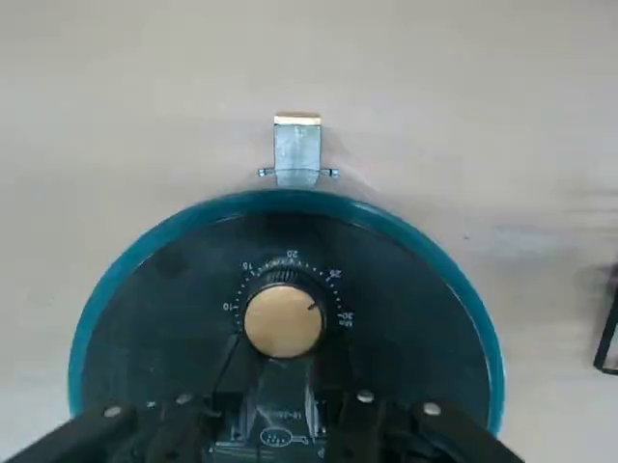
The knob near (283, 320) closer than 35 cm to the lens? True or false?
true
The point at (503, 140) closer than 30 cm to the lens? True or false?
false
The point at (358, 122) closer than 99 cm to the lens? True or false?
true
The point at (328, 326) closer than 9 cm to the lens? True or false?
false
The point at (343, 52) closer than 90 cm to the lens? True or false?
true
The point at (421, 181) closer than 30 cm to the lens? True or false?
false
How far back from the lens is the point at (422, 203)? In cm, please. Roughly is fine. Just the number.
42
